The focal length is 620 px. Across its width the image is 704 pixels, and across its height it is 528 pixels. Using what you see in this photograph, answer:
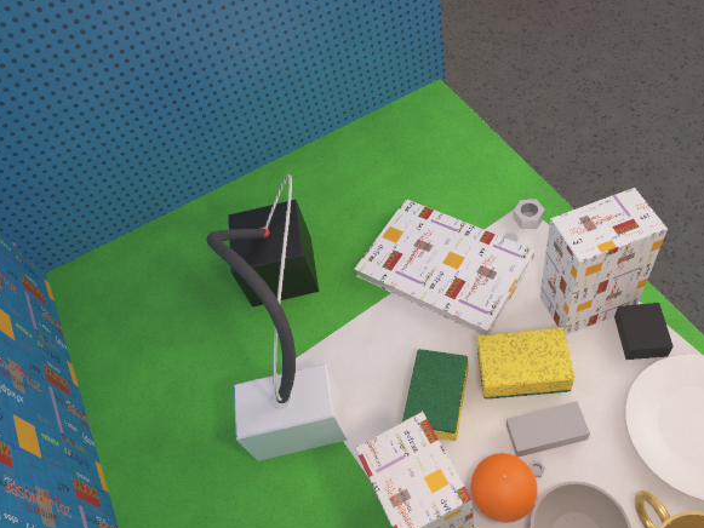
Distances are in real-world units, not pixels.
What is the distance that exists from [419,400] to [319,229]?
0.333m

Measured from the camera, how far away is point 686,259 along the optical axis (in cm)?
169.2

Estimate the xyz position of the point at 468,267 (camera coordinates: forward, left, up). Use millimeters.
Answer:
(848, -160, -4)

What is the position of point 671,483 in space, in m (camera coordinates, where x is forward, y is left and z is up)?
(0.653, -0.346, -0.238)

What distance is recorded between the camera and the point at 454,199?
0.943 metres

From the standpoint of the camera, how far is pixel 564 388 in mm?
734

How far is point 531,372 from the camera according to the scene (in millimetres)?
726

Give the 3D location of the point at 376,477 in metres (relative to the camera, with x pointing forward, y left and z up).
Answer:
(0.559, -0.022, -0.192)

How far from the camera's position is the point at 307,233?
91.1cm

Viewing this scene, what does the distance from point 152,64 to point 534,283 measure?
59.0cm

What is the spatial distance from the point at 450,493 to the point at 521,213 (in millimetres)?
464

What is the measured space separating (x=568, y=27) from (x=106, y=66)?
2.001 metres

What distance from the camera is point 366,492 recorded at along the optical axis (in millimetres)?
725

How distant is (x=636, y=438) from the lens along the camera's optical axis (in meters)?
0.686

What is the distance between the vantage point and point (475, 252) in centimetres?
85.9

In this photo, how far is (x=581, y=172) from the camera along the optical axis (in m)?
1.928
